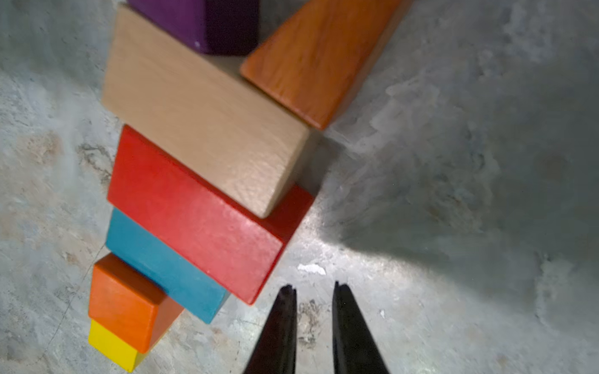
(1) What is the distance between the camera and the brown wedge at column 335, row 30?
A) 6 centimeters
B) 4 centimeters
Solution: A
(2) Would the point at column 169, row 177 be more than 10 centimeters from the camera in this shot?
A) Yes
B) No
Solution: B
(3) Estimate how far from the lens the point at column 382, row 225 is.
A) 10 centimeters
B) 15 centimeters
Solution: A
